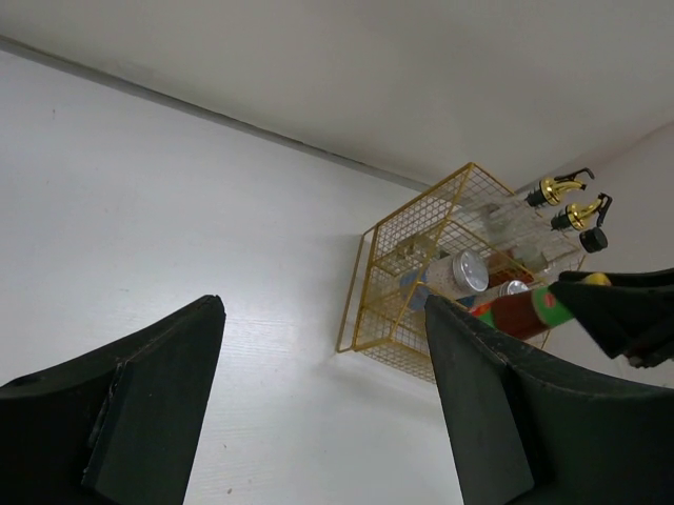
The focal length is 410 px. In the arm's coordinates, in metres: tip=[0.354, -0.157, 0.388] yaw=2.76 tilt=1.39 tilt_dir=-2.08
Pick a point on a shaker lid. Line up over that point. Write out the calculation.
Shaker lid: pixel (471, 274)
Going straight down, the gripper lands at: (138, 408)
Gap right in the image ≈ 0.331 m
Gap up in the image ≈ 0.162 m
Image right, in the arm's axes = (cos(yaw), sin(yaw)) = (cos(2.76), sin(2.76)) = (-0.928, 0.372)
Image up, in the arm's axes = (-sin(yaw), cos(yaw)) = (-0.372, -0.928)
Move = gap right × image right + gap up × image up = 0.331 × (-0.928, 0.372) + 0.162 × (-0.372, -0.928) = (-0.367, -0.027) m
Target = tip + move = (0.354, -0.157) + (-0.367, -0.027) = (-0.013, -0.184) m
Distance to move = √((-0.367)² + (-0.027)²) = 0.368 m
Lined up to begin with (within 0.02 m)? 0.368 ≥ 0.02, so no
